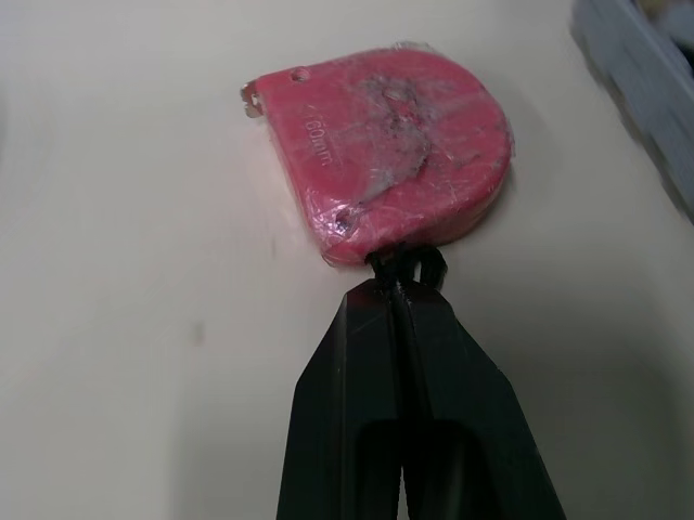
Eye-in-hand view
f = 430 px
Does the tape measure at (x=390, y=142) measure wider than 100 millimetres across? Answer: nope
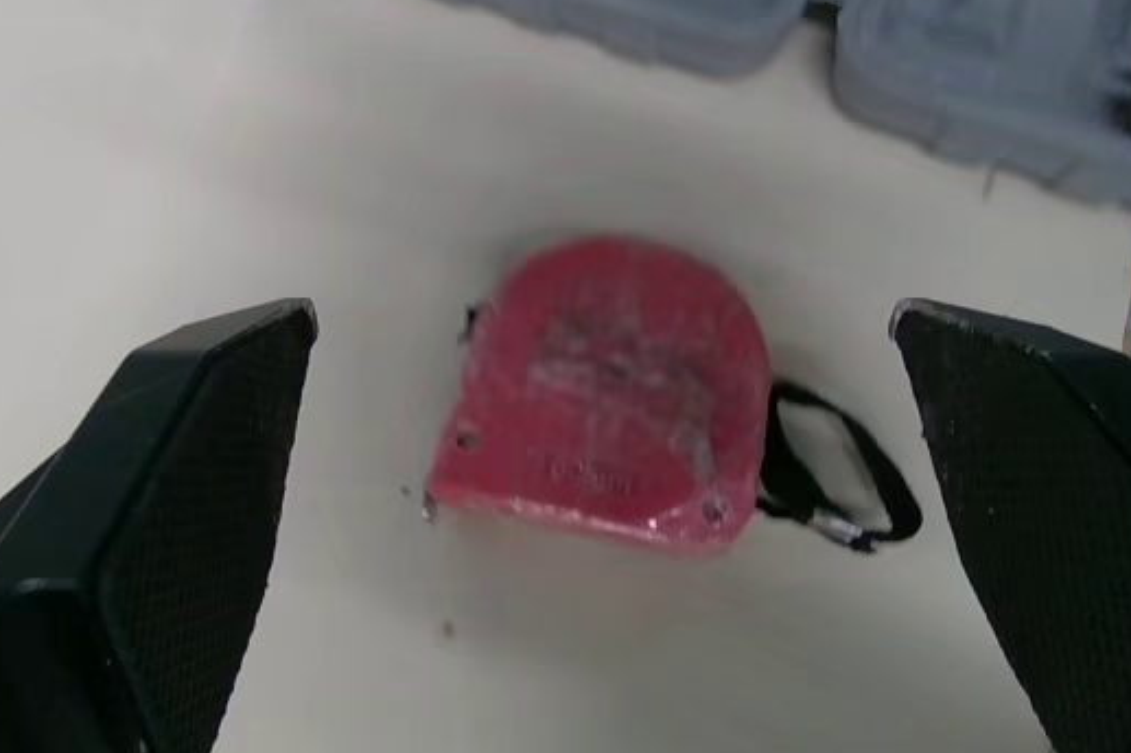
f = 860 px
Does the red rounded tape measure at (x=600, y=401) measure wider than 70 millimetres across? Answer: nope
